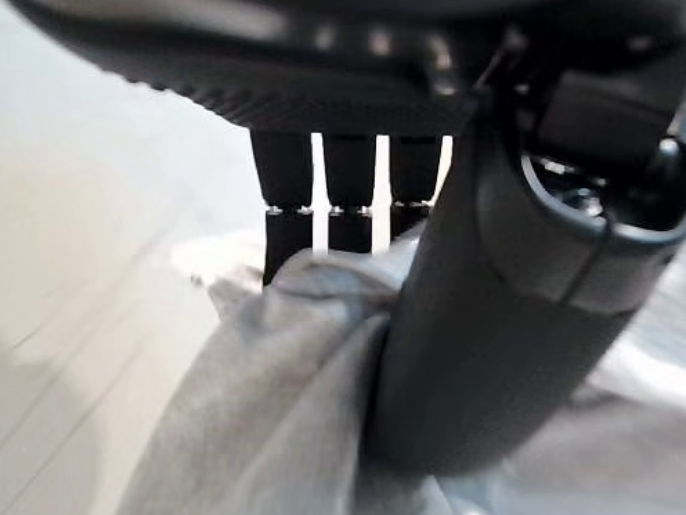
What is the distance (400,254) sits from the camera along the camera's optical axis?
105 mm

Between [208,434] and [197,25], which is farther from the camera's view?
[208,434]

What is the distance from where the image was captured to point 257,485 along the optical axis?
0.08 meters

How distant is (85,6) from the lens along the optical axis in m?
0.05

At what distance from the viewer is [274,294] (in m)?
0.10

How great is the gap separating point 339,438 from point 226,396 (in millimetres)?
27

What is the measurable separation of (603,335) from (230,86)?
67 mm

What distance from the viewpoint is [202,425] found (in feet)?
0.30

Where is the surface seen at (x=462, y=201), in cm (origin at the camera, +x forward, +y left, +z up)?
(5.8, -1.7, 0.8)

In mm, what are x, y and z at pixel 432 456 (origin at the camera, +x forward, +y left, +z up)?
(86, -19, -42)

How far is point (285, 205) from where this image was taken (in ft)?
0.46

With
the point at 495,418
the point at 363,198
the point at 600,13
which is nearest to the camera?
the point at 600,13

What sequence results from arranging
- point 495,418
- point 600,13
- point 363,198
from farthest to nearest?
1. point 363,198
2. point 495,418
3. point 600,13

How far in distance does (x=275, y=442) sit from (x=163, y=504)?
2.5cm

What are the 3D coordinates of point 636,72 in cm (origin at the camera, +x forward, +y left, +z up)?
(4.7, -3.5, 2.2)

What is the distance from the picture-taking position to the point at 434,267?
0.07 metres

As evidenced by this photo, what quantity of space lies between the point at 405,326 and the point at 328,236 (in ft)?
0.25

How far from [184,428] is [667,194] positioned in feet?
0.32

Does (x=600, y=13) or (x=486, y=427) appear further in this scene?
(x=486, y=427)

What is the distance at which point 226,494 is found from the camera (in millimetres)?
84

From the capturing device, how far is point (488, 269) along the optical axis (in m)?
0.06

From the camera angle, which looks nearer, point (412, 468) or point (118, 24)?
point (118, 24)
